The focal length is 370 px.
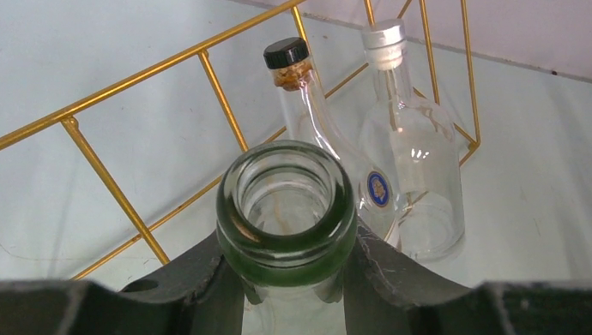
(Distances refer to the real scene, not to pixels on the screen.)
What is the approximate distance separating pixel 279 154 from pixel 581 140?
0.711 meters

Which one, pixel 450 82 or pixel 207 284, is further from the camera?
pixel 450 82

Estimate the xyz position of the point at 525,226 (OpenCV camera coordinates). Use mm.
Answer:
(312, 80, 490)

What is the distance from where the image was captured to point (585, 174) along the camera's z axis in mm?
570

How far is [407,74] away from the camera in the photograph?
0.302m

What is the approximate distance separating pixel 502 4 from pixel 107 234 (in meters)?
0.645

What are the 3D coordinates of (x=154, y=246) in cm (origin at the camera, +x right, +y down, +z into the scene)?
(-8.8, 4.9, 23.0)

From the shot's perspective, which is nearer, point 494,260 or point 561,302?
point 561,302

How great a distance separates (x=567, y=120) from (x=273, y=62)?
2.048ft

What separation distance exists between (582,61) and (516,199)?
14.95 inches

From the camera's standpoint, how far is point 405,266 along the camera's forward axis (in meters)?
0.086

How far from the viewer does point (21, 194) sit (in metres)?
0.358

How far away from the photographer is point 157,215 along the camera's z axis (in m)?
0.379

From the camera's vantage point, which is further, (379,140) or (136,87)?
(136,87)

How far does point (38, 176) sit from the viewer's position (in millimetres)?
370

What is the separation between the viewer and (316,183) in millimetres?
88

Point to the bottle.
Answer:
[286,201]

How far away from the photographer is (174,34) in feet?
1.645
